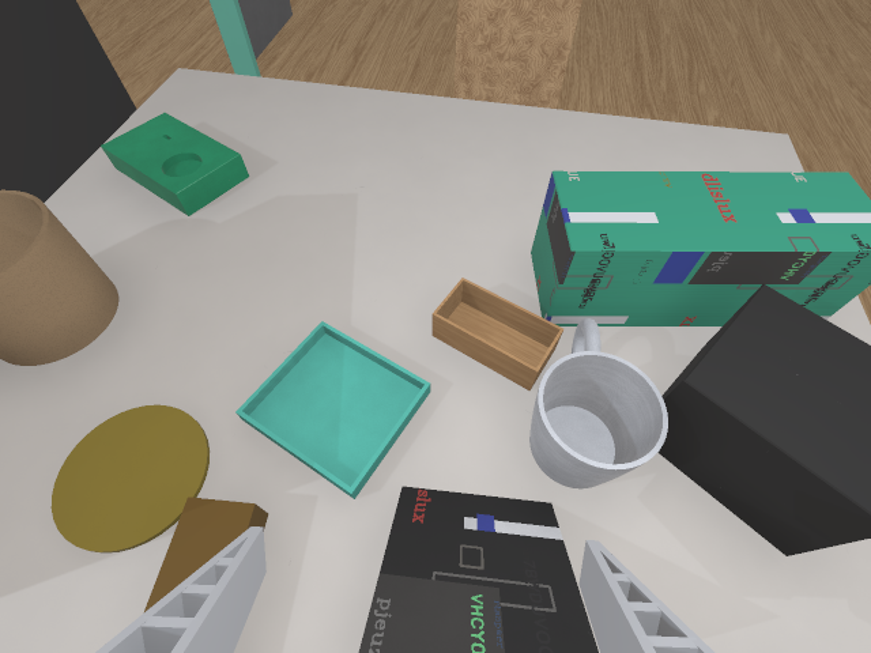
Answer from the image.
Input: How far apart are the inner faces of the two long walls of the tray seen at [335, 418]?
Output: 3 in
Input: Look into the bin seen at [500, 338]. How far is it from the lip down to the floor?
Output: 1 in
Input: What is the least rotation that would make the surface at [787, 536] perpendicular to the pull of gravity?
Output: 90°
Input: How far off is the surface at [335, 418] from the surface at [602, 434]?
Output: 7 in
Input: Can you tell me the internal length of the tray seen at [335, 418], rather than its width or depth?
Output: 4 in
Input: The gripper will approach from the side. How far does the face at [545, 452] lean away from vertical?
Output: 6°
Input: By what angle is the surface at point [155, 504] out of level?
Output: 0°
